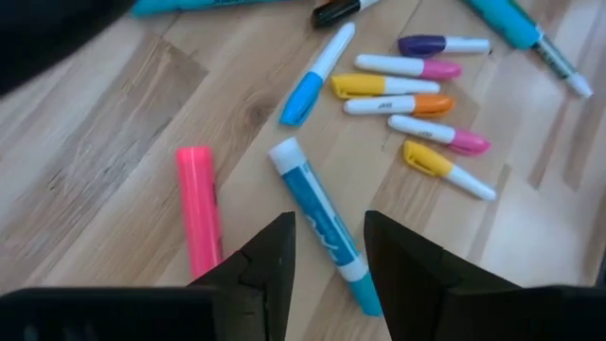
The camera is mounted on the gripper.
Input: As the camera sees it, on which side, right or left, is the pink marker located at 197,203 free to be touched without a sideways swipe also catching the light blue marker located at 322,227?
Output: left
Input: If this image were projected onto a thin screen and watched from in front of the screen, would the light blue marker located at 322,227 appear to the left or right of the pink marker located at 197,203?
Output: right
